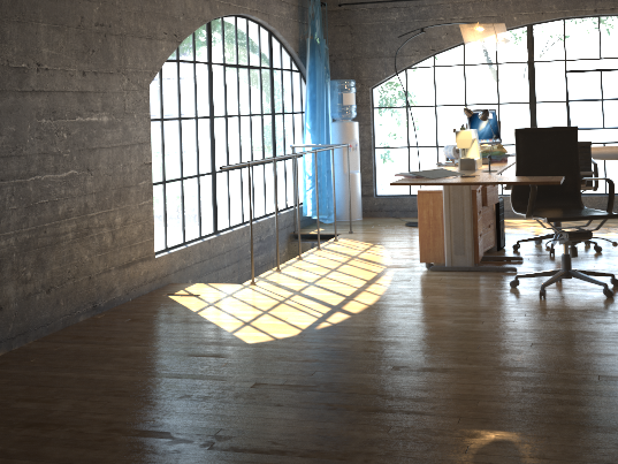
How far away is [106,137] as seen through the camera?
6220mm

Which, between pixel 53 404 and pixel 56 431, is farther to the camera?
pixel 53 404

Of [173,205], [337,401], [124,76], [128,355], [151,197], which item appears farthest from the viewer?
[173,205]

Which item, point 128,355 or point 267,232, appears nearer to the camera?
point 128,355

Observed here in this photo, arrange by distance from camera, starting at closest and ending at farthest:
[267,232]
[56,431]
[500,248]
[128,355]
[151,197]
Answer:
[56,431]
[128,355]
[151,197]
[500,248]
[267,232]

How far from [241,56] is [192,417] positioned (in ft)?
89.3

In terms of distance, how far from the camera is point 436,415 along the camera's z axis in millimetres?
4030

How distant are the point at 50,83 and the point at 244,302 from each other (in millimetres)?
1829

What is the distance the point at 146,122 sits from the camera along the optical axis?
6757 millimetres

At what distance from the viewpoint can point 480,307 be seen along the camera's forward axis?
6.01 meters

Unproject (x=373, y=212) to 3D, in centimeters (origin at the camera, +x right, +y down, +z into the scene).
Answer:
(69, -22, 1093)

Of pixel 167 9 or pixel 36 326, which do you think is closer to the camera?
pixel 36 326

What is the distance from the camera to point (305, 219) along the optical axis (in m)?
10.3

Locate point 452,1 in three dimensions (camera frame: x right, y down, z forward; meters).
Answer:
(1.50, -2.38, 10.40)

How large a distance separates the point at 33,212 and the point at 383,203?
589 cm

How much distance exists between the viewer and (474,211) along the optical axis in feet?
23.8

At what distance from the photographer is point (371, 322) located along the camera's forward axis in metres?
5.70

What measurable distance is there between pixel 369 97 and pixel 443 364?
20.8ft

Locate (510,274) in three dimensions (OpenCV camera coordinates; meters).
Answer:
(1.38, 0.28, 7.11)

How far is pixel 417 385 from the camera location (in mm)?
4447

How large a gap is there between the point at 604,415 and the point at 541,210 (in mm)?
2780

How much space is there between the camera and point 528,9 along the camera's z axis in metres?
10.2

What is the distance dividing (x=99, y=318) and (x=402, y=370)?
84.0 inches
